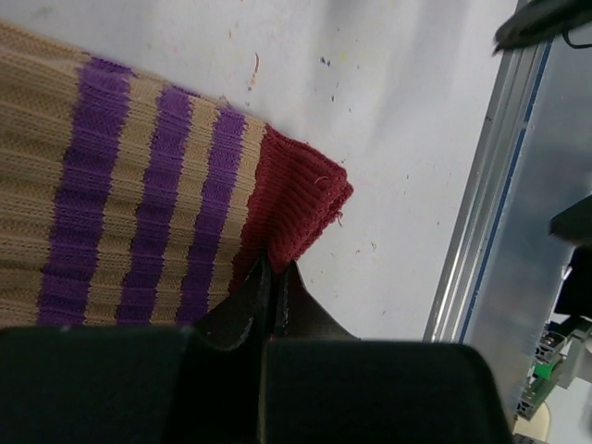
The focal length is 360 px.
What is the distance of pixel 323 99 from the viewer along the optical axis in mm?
159

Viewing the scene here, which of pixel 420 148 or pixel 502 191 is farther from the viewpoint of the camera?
pixel 502 191

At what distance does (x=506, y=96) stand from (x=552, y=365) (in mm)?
708

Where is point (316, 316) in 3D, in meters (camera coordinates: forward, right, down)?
(0.087, 0.005, 0.022)

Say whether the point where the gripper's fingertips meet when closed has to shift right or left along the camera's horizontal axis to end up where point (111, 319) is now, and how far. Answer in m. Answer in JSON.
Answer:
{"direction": "left", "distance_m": 0.051}

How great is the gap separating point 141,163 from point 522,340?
0.657 m

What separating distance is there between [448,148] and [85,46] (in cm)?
22.2

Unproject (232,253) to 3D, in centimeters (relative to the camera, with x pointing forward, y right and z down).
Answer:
(13.5, -2.3, 1.1)

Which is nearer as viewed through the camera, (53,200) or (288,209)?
(53,200)

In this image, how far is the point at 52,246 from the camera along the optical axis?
0.096 metres

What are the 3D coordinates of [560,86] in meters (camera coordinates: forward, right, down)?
(0.366, 0.271, -0.141)

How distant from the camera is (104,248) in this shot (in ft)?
0.343

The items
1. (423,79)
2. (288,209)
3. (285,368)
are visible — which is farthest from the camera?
(423,79)

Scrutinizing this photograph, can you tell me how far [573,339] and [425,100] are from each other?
0.895 m

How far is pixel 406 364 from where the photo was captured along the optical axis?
32 millimetres

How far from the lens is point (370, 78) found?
6.96 inches

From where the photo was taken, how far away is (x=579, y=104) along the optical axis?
44.2cm

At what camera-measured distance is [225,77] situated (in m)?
0.126

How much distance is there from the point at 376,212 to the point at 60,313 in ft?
0.527

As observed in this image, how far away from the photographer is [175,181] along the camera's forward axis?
0.113 metres

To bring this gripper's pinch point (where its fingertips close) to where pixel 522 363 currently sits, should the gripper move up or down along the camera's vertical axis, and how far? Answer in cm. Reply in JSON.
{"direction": "down", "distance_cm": 22.7}

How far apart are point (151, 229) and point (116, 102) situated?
0.038 m

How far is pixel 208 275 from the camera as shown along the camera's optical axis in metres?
0.130

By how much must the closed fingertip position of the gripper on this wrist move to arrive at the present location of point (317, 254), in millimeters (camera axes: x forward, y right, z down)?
(35, 18, -2)

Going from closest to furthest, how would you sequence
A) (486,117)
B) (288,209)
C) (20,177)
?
(20,177)
(288,209)
(486,117)

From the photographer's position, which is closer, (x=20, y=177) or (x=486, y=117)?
(x=20, y=177)

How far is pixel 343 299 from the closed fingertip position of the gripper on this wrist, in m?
0.075
